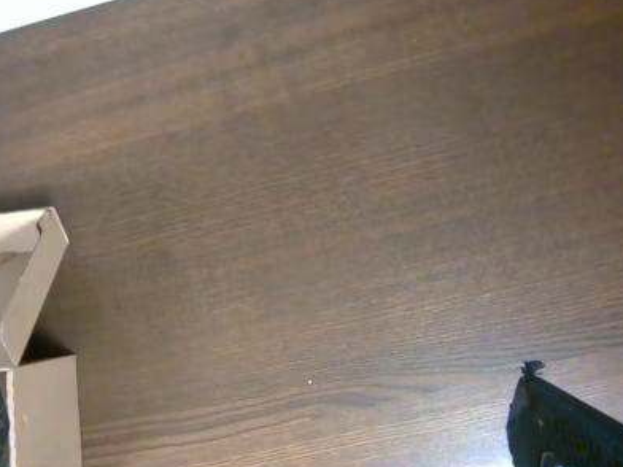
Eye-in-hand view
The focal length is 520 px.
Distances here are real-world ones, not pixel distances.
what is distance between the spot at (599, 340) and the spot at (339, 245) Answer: 22.3 centimetres
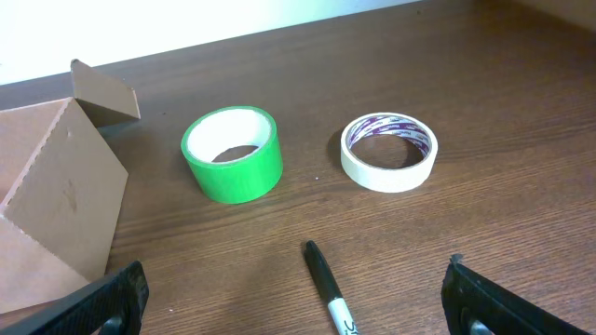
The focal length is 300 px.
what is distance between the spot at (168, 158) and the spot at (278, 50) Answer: 27.5 centimetres
